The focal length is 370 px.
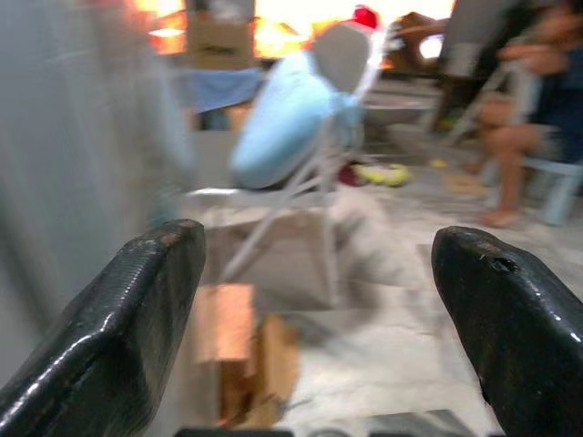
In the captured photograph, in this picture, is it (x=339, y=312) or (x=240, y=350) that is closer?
(x=240, y=350)

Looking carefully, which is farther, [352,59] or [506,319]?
[352,59]

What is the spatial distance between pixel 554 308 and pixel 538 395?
15 mm

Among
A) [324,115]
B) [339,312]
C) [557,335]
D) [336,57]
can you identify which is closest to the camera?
[557,335]

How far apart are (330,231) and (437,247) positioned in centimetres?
82.2

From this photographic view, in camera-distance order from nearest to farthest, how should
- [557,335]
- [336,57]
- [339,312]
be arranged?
1. [557,335]
2. [336,57]
3. [339,312]

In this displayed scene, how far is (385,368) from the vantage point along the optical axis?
0.948m

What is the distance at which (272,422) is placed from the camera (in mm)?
821

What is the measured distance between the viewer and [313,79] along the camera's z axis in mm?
797

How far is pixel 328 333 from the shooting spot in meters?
1.015

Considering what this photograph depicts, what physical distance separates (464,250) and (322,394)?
893 millimetres

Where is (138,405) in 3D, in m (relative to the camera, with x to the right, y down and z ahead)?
(-0.028, 0.034, 0.066)

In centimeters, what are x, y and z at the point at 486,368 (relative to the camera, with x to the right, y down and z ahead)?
(3.9, 3.1, 7.4)

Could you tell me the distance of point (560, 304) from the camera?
6.2 centimetres

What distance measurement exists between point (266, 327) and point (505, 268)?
0.900m

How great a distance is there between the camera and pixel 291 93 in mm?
824

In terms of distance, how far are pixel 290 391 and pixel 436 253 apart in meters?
0.839

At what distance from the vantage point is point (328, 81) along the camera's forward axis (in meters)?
0.867

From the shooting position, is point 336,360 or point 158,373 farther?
point 336,360

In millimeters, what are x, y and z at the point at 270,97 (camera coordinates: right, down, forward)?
(-62, -300, 931)

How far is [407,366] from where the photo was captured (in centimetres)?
95.7

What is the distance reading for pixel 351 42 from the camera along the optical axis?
2.806 feet

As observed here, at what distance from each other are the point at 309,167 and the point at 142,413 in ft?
2.515
